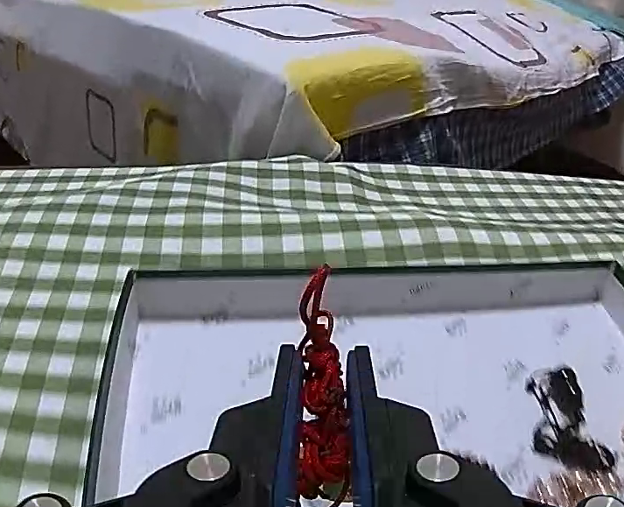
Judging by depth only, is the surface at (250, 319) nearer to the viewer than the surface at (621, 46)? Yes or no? yes
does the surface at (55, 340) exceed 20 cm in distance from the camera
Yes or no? yes
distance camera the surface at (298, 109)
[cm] 52.9 cm
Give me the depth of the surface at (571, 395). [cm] 28.4 cm
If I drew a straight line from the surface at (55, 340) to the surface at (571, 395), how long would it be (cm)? 30.6 cm
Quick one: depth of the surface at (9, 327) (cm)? 29.6 cm
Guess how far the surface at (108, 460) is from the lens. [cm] 21.7 cm
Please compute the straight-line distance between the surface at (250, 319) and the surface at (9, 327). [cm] 15.4 cm
